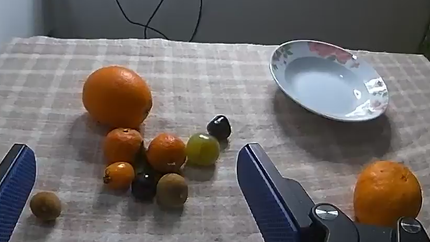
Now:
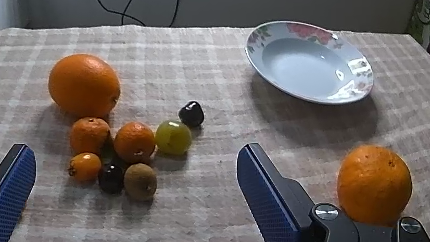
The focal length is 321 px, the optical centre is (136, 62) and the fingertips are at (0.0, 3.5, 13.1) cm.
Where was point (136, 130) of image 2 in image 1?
[169, 142]
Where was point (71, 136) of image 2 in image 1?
[105, 145]
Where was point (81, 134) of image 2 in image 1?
[116, 143]
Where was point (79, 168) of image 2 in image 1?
[114, 176]
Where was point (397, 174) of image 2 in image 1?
[409, 187]
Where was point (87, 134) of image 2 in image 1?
[122, 144]
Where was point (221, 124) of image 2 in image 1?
[246, 137]
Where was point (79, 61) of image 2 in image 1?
[113, 73]
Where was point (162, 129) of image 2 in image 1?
[193, 141]
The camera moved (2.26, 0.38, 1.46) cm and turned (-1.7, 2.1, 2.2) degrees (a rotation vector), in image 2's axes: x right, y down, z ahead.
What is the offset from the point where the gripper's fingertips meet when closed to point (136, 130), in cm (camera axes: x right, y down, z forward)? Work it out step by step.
In image 1: (169, 142)
Lens distortion: small
Corrected for the turn = (169, 142) rotated by (1.7, -2.1, -2.2) degrees = (160, 131)
Parallax in x = 160 - 136 = 24 px
Pixels from centre = 160 - 136 = 24 px
Depth = (focal length * move right - pixels from centre * move ahead) / parallax = (321 * 2.26 - 24 * 1.46) / 24 = (725.46 - 35.04) / 24 = 690.42 / 24 = 28.8 cm
Right of the camera = (x - centre x) * depth / focal length = (136 - 136) * 28.8 / 321 = 0.0 cm
Down from the camera = (y - centre y) * depth / focal length = (130 - 62) * 28.8 / 321 = 6.1 cm
From the fingertips = (right, down, depth) - fingertips = (0.0, 6.1, 28.8) - (0.0, 3.5, 13.1) = (0.0, 2.6, 15.7) cm
Between the fingers? no
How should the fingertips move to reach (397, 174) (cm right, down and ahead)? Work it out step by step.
In image 1: (409, 187)
Lens distortion: too large to triangulate
Estimated depth: about 18.2 cm
Right of the camera: about 20.9 cm
Down from the camera: about 9.0 cm
From the fingertips = (right, down, depth) - fingertips = (20.9, 9.0, 18.2) - (0.0, 3.5, 13.1) = (20.9, 5.5, 5.1) cm
Between the fingers? no
